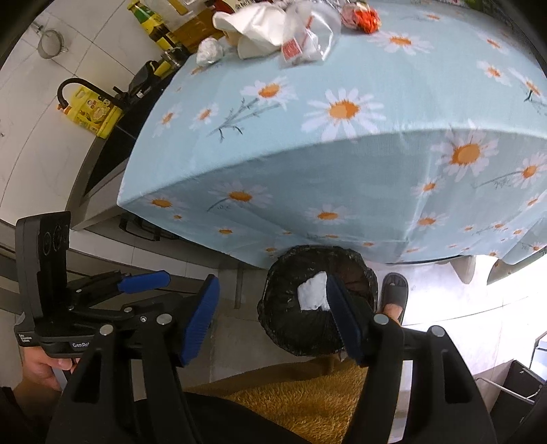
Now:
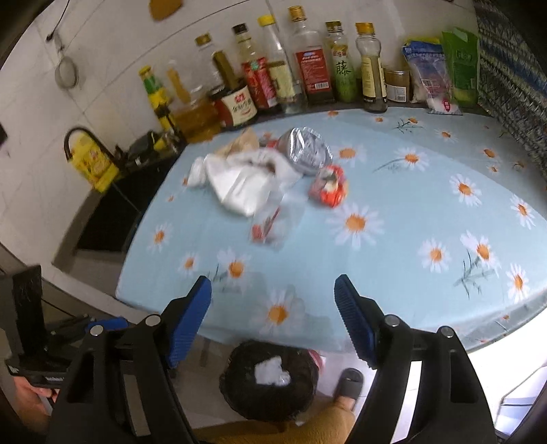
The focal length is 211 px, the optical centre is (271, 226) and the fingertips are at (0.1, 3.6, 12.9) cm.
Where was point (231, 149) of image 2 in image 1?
[242, 4]
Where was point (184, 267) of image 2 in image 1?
[198, 121]
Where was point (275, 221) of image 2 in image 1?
[311, 30]
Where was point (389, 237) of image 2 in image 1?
[441, 52]
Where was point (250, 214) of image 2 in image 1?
[277, 46]
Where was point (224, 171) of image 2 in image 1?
[240, 12]
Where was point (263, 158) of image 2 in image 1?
[280, 2]
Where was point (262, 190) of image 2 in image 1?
[287, 18]
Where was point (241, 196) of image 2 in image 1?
[263, 26]
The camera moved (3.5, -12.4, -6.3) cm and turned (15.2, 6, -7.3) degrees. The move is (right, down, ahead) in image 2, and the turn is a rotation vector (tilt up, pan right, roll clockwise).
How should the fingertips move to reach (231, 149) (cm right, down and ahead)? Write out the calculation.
Match in image 1: (242, 4)
Lens distortion: too large to triangulate
Depth: about 30.6 cm
Right of the camera: about -6.1 cm
Down from the camera: about -11.9 cm
Offset = (right, down, depth) - fingertips = (-6.1, -11.9, 30.6) - (0.1, 3.6, 12.9) = (-6.2, -15.5, 17.7) cm
Between the fingers? no
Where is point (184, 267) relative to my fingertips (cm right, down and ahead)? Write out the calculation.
Match in image 1: (198, 121)
Lens distortion: too large to triangulate
Depth: about 26.9 cm
Right of the camera: about -12.0 cm
Down from the camera: about 5.6 cm
Offset = (right, down, depth) - fingertips = (-12.0, 5.6, 26.9) - (0.1, 3.6, 12.9) = (-12.1, 2.0, 14.0) cm
Between the fingers? no
